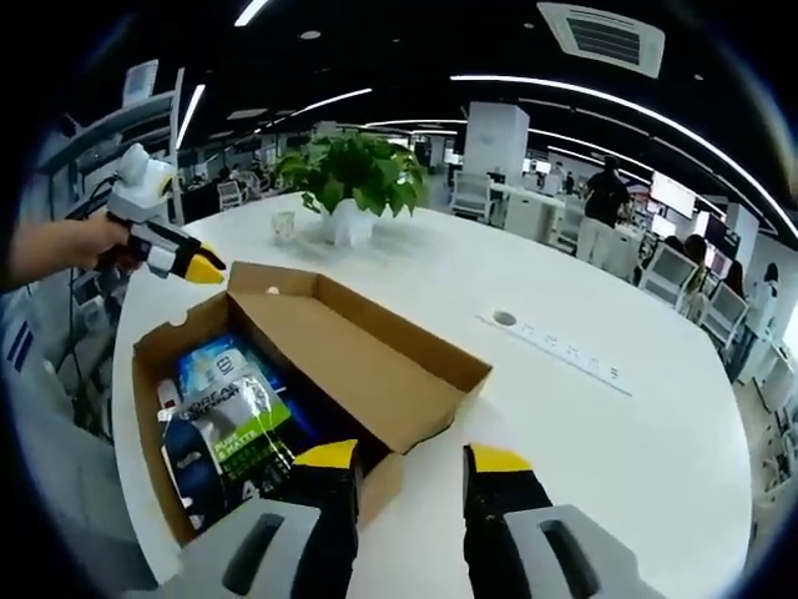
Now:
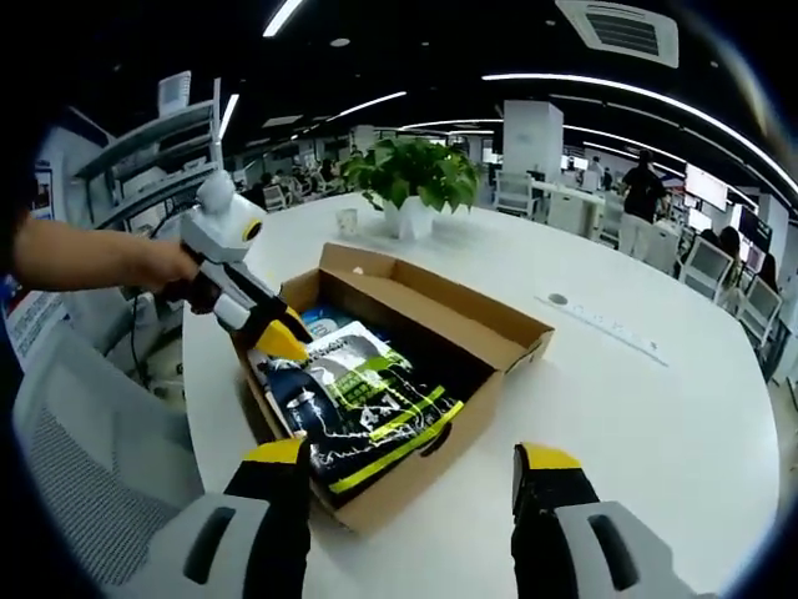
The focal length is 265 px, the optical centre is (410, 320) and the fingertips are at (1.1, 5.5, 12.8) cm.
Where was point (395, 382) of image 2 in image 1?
[280, 449]
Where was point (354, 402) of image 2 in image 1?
[237, 470]
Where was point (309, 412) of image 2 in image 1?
[195, 477]
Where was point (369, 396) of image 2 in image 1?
[252, 463]
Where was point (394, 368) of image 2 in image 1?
[279, 431]
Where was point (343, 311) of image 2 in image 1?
[250, 342]
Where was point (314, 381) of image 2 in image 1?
[202, 438]
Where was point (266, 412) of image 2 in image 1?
[161, 469]
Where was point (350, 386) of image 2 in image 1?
[235, 449]
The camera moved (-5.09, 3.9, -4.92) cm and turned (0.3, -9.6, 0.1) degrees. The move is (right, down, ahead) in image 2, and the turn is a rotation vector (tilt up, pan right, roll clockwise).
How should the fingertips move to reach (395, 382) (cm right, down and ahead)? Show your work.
Same point in image 1: (280, 449)
Lens distortion: too large to triangulate
Depth: about 21.4 cm
Right of the camera = (x - centre x) * depth / focal length = (395 - 410) * 21.4 / 265 = -1.2 cm
Down from the camera = (y - centre y) * depth / focal length = (382 - 320) * 21.4 / 265 = 5.0 cm
From the fingertips = (right, down, depth) - fingertips = (-1.2, 5.0, 21.4) - (1.1, 5.5, 12.8) = (-2.3, -0.5, 8.6) cm
Between the fingers? no
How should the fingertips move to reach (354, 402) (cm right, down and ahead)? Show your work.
Same point in image 1: (237, 470)
Lens distortion: too large to triangulate
Depth: about 19.6 cm
Right of the camera: about -4.3 cm
Down from the camera: about 6.4 cm
From the fingertips = (right, down, depth) - fingertips = (-4.3, 6.4, 19.6) - (1.1, 5.5, 12.8) = (-5.4, 0.9, 6.8) cm
Between the fingers? no
